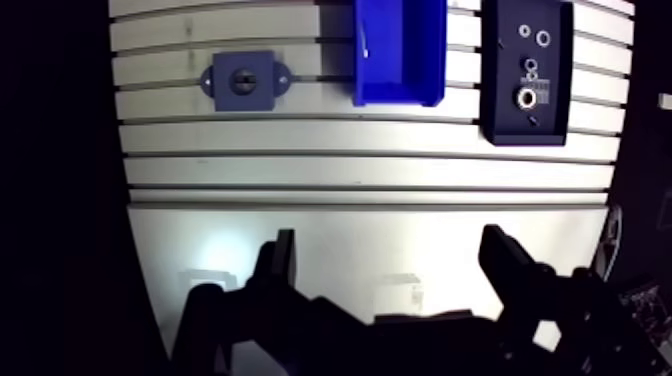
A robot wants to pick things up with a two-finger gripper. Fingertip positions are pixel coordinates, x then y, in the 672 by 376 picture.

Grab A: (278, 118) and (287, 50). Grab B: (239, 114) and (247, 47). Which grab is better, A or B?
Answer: B

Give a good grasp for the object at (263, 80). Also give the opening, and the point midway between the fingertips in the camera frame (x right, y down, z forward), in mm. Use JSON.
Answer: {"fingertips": [[244, 46], [246, 114]], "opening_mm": 90, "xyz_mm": [-97, -142, 470]}

